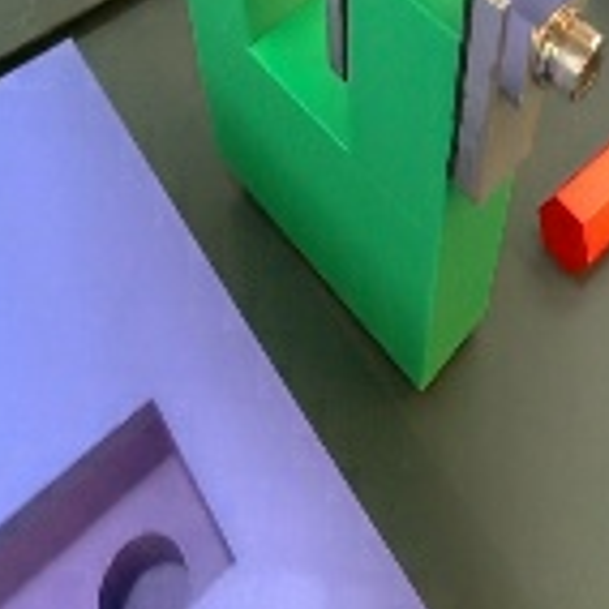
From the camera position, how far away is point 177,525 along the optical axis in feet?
0.517

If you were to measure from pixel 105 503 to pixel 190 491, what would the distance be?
19 millimetres

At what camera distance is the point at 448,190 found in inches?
5.63

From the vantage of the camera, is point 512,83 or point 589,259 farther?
point 589,259

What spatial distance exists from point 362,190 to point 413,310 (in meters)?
0.028

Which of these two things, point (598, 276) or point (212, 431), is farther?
point (598, 276)

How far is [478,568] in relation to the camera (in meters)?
0.178

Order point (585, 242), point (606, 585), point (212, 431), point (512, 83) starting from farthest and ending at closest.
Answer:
point (585, 242) → point (606, 585) → point (212, 431) → point (512, 83)

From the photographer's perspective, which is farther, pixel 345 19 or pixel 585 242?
pixel 585 242

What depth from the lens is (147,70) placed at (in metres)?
0.281

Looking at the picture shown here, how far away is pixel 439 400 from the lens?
201 mm

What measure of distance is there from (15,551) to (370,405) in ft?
0.321

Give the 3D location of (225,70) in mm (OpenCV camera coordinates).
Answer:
(-24, -53, 204)

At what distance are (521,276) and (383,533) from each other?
0.262 feet

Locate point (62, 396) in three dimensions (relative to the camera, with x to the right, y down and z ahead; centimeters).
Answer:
(-5.1, 1.4, 15.1)

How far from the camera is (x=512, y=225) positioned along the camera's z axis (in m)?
0.227

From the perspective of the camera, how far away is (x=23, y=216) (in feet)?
0.575

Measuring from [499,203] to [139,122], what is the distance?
0.154 m

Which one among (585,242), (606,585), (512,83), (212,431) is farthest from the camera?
(585,242)

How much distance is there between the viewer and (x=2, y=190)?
0.180 m

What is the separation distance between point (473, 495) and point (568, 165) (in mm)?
105

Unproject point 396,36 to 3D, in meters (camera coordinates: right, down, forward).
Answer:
(0.018, -0.040, 0.130)

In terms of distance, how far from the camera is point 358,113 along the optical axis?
6.11 inches
